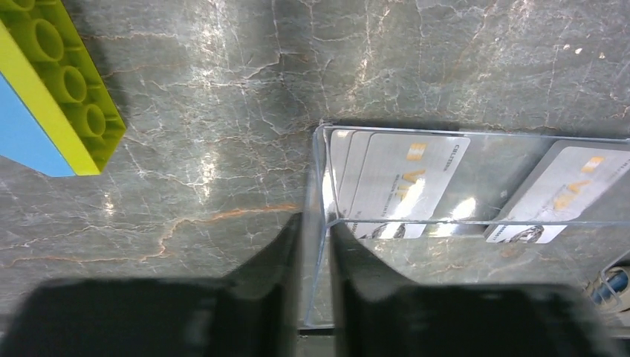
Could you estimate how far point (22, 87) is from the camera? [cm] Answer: roughly 10.3cm
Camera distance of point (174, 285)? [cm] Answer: roughly 3.3cm
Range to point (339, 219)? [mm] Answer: roughly 204mm
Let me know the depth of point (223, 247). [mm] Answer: roughly 224mm
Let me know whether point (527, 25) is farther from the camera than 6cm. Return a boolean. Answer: true
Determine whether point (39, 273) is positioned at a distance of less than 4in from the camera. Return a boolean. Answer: false
